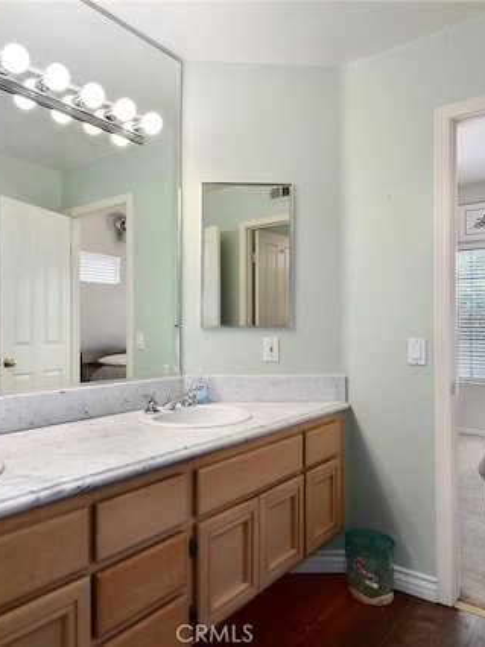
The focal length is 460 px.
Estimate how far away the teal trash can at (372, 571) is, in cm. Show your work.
Edges: (369, 528), (369, 605)
Real size: about 33.0 cm
Size in pixels = 605 - 528 = 77 px
Distance = focal length * real size / size in pixels = 460 * 33.0 / 77 = 197.1 cm
